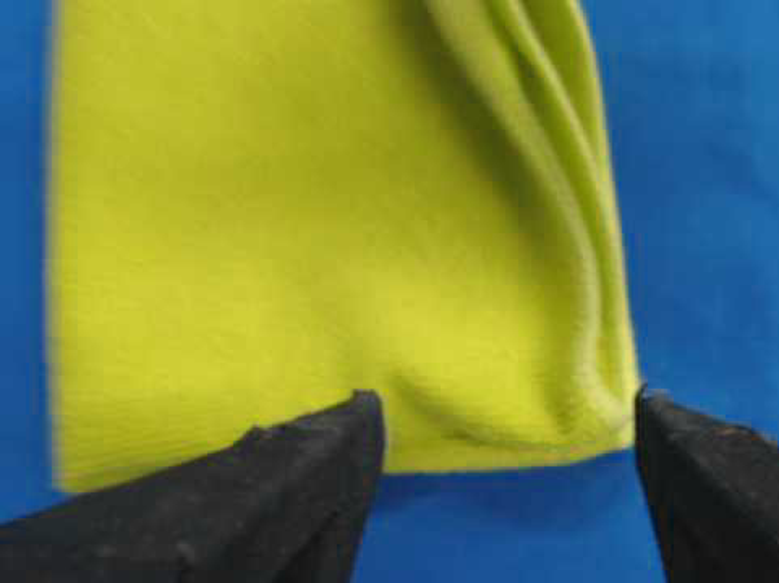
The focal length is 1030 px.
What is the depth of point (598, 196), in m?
0.231
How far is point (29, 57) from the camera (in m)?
0.271
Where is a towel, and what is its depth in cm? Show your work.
Location: (315, 201)
Endpoints: (49, 246), (617, 222)
Size in the image = √((617 - 49)² + (246 - 222)²) = 569 px
Actual size ≈ 13.5 cm
Distance from the camera = focal length × actual size / size in the image = 1030 × 13.5 / 569 = 24.4 cm
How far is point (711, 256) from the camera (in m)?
0.249
